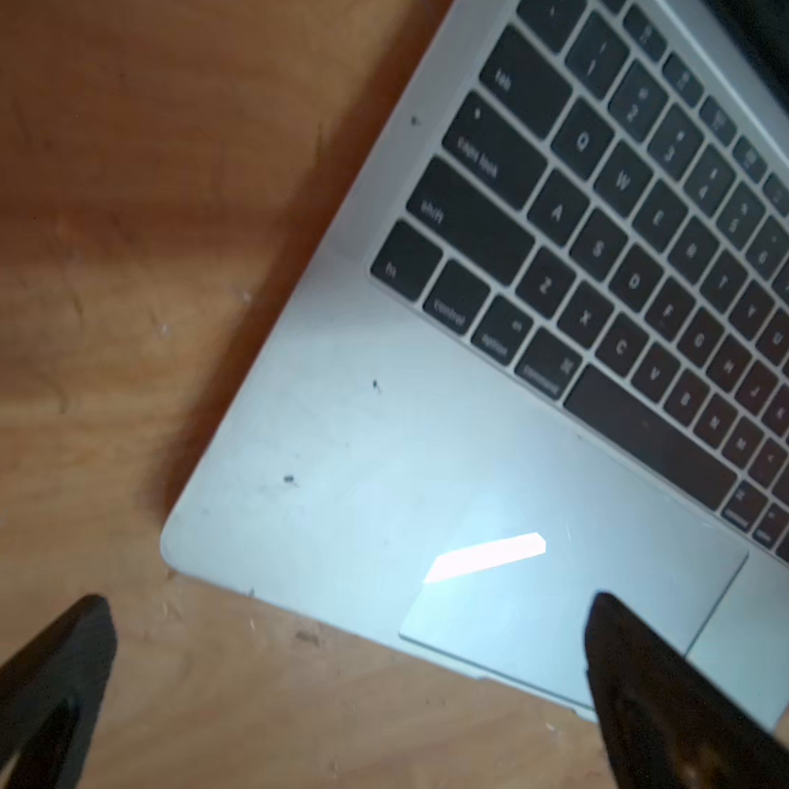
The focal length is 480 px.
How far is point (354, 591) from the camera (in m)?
0.153
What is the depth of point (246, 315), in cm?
13.0
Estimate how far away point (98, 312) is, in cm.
11.9
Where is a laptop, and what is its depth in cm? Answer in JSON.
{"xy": [640, 349], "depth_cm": 16.3}
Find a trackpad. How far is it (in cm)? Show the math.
Location: (569, 530)
Edge pixels: (513, 679), (642, 474)
Span in the image = √((642 - 513)² + (679 - 474)²) = 242 px
True span ≈ 8.8 cm
Depth = focal length × true span / span in the image = 480 × 8.8 / 242 = 17.5 cm
